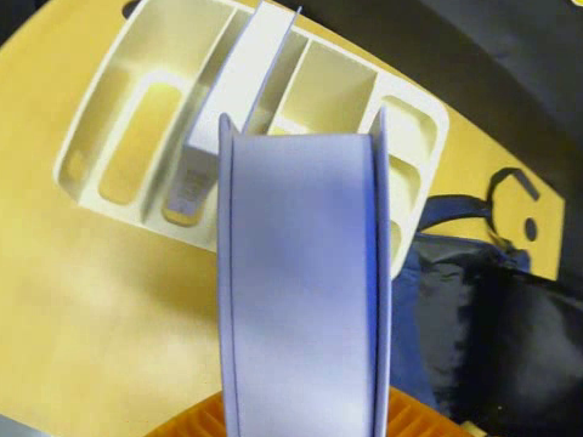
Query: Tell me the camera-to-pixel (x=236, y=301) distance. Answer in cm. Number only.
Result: 9.4
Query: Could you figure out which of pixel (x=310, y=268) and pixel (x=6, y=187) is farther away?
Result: pixel (x=6, y=187)
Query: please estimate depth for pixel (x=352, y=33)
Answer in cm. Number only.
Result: 55.5
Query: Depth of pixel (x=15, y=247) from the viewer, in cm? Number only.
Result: 35.7
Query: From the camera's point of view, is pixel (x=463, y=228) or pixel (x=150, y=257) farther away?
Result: pixel (x=463, y=228)
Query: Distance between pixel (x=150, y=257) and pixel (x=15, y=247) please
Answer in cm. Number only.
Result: 16.7
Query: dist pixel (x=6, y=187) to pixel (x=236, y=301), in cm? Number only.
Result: 42.3
